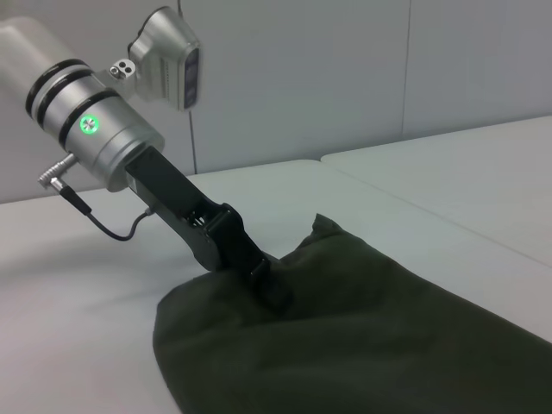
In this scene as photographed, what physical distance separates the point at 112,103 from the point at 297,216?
0.271 meters

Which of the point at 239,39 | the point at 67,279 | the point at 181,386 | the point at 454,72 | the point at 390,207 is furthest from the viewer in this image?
the point at 454,72

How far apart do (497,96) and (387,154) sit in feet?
1.010

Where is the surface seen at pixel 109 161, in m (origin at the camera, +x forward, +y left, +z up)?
(0.395, 0.129, 0.035)

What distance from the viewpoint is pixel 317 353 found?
353mm

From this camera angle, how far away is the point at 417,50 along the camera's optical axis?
89.2 cm

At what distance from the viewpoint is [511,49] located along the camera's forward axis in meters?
0.973

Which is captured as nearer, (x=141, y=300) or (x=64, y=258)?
(x=141, y=300)

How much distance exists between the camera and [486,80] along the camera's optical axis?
97.3 centimetres

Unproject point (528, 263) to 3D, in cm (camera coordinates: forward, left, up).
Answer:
(47.7, -22.3, -5.0)

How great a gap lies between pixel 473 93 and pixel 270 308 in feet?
2.406

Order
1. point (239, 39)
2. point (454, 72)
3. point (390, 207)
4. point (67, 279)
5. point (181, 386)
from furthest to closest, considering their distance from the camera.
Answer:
1. point (454, 72)
2. point (239, 39)
3. point (390, 207)
4. point (67, 279)
5. point (181, 386)

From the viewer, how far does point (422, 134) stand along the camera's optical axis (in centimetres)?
95.4

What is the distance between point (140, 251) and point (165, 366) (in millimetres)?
206

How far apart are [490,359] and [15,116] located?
612 millimetres

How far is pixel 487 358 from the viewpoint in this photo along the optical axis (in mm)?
344

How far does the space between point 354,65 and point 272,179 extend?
10.02 inches

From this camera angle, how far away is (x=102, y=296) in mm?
456

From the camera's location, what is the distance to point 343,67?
0.842 meters

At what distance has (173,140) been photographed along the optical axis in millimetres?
760

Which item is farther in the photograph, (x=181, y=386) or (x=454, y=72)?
(x=454, y=72)

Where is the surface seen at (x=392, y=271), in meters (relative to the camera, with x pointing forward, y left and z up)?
(0.457, -0.097, -0.055)

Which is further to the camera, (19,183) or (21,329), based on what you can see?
(19,183)
